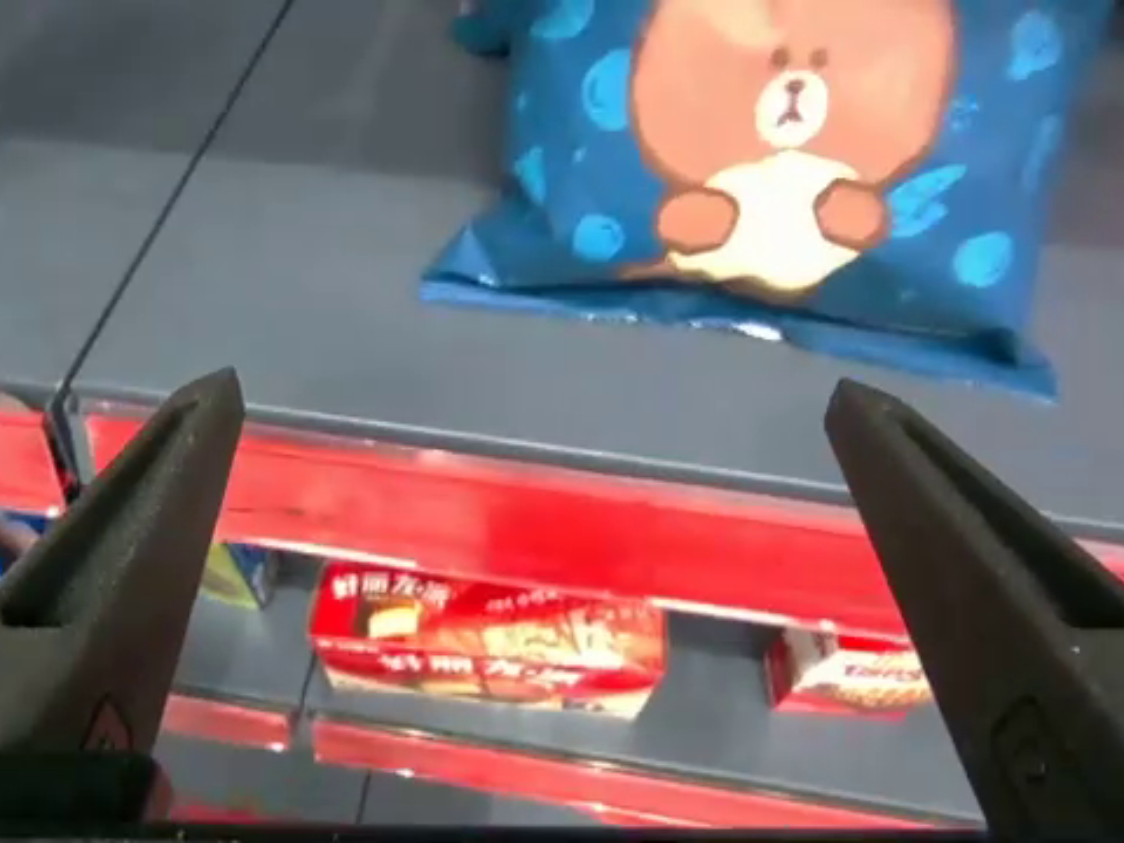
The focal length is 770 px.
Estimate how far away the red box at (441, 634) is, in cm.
52.8
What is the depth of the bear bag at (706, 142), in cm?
22.8
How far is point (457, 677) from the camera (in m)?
0.56
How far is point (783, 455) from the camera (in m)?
0.24
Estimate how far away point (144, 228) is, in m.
0.30
